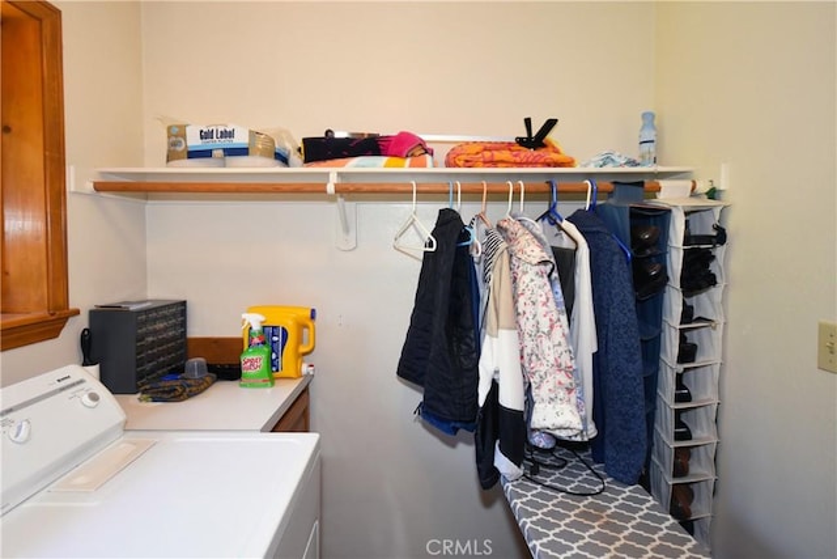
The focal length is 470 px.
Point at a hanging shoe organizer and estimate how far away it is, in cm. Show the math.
Location: (689, 364)
Edges: (684, 526), (697, 199)
Size in pixels = √((697 - 684)² + (526 - 199)²) = 327 px
True size ≈ 111.0 cm
Distance = focal length × true size / size in pixels = 470 × 111.0 / 327 = 159.5 cm
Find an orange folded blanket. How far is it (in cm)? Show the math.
Location: (506, 156)
Edges: (446, 155), (574, 160)
Size in pixels = √((574 - 446)² + (160 - 155)²) = 128 px
True size ≈ 45.3 cm
Distance = focal length × true size / size in pixels = 470 × 45.3 / 128 = 166.3 cm
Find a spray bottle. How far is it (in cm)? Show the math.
Location: (255, 355)
Edges: (253, 313), (256, 386)
Size in pixels = √((256 - 253)² + (386 - 313)²) = 73 px
True size ≈ 26.6 cm
Distance = focal length × true size / size in pixels = 470 × 26.6 / 73 = 171.3 cm
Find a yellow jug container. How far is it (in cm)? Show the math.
Location: (287, 337)
Edges: (281, 305), (294, 377)
Size in pixels = √((294 - 281)² + (377 - 305)²) = 73 px
True size ≈ 28.2 cm
Distance = focal length × true size / size in pixels = 470 × 28.2 / 73 = 181.6 cm
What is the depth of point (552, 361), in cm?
136.2
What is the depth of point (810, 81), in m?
1.31
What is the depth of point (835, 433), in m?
1.25
